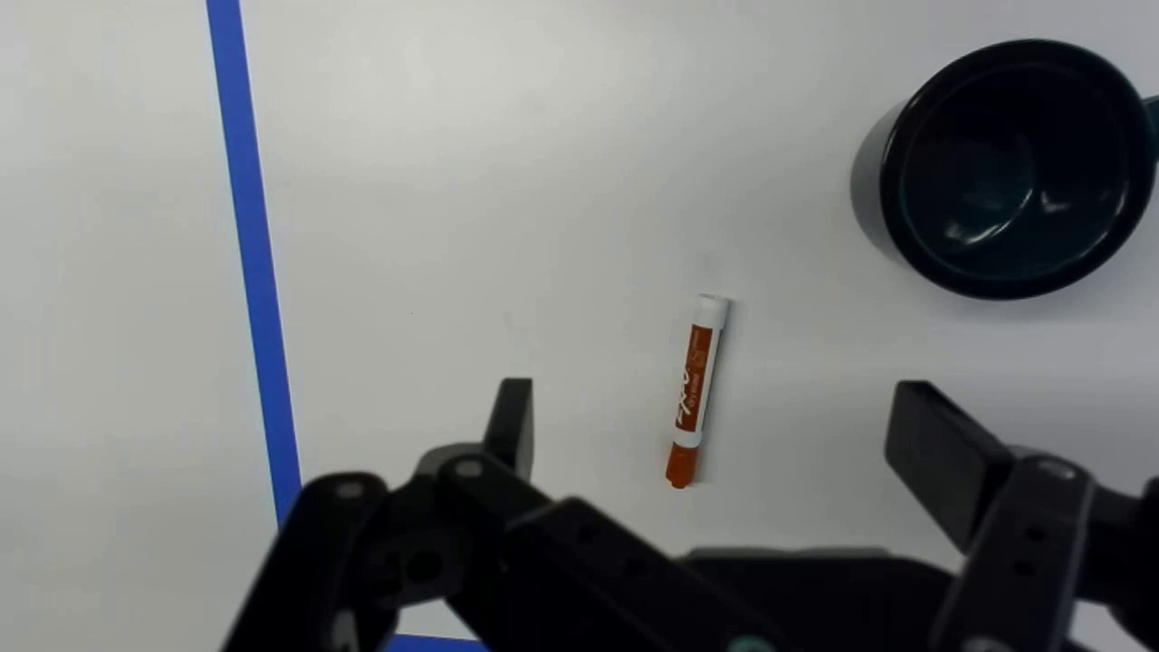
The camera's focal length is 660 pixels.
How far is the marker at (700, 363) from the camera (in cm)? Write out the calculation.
True size ≈ 12.0 cm
Opposite edges: (675, 487), (714, 296)
Size in the image = √((714 - 675)² + (487 - 296)²) = 195 px
Depth = focal length · true size / size in the image = 660 · 12.0 / 195 = 40.6 cm
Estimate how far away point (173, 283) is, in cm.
47.2
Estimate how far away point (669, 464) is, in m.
0.409
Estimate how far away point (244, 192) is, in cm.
44.7
